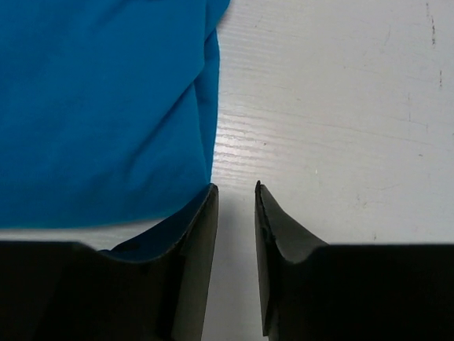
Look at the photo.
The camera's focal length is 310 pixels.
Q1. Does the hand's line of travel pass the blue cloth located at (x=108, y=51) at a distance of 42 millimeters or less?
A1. No

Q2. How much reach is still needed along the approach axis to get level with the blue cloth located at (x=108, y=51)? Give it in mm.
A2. 54

